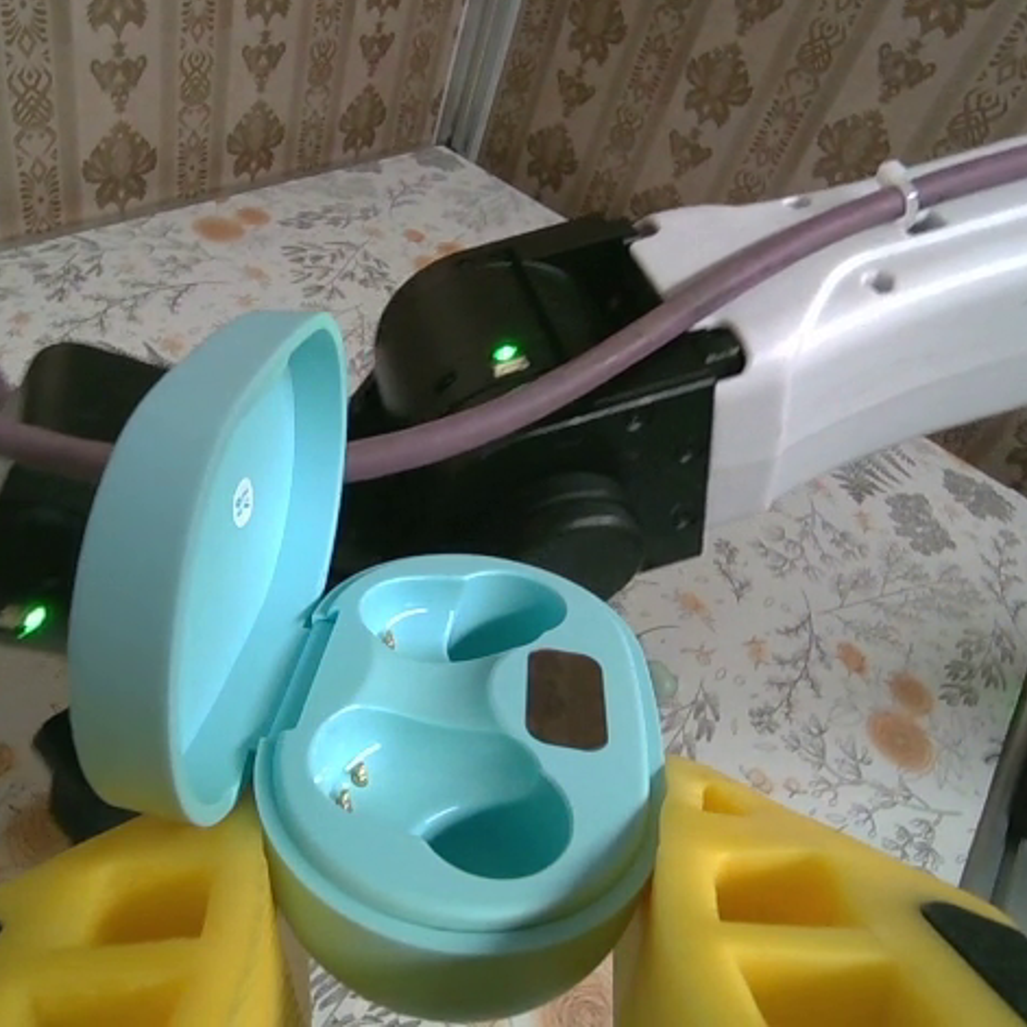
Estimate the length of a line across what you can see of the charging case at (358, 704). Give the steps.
Actual span ≈ 5.0 cm
Edge pixels: (113, 452), (602, 956)
Span in the image = sqrt((602 - 113)^2 + (956 - 452)^2) = 702 px
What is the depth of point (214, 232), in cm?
68.7
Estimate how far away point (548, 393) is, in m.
0.162
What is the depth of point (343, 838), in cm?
7.4
